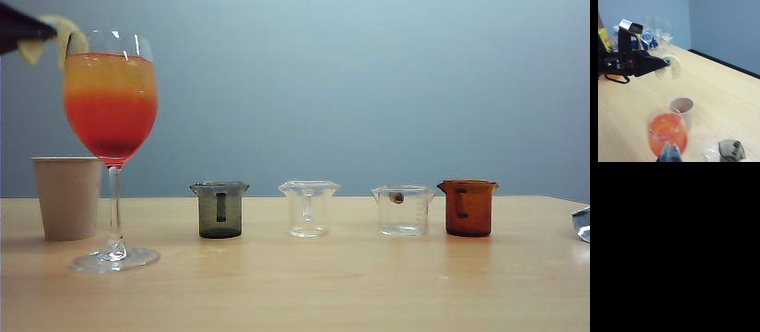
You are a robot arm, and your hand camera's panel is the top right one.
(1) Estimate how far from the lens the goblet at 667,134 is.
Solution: 0.285 m
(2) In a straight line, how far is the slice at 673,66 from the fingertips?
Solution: 0.309 m
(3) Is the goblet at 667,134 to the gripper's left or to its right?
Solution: left
